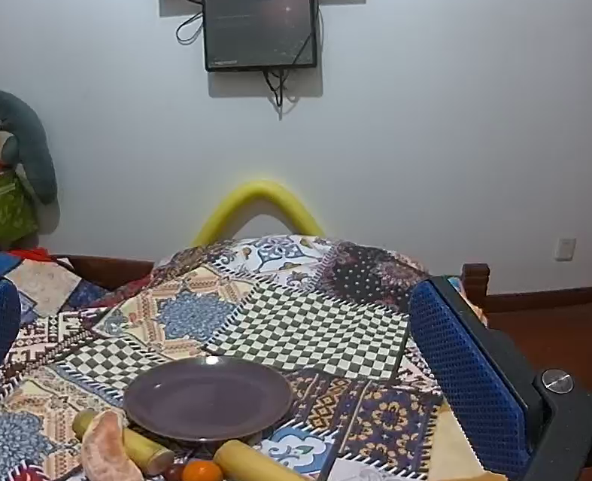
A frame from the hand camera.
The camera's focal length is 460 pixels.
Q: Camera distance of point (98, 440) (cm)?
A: 39.0 cm
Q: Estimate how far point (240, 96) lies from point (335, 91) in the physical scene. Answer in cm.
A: 34.3 cm
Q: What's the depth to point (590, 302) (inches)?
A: 68.4 in
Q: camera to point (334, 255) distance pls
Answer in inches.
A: 35.3 in
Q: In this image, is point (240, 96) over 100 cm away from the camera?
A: Yes
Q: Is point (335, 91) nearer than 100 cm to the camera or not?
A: No
